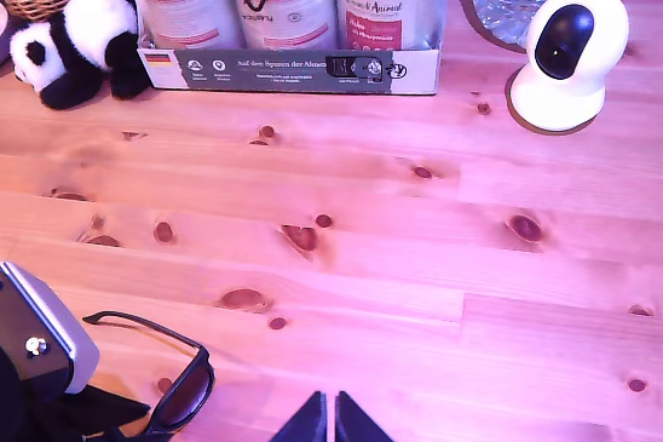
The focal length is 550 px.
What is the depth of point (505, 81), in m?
0.567
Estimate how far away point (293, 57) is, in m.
0.547
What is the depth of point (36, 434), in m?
0.273
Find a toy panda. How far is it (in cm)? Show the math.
Position in the image: (64, 55)
Endpoints: (15, 65), (136, 42)
Span in the image = sqrt((136 - 15)**2 + (65 - 42)**2) = 123 px
Actual span ~ 13.5 cm
Distance = focal length * actual span / span in the image = 550 * 13.5 / 123 = 60.4 cm
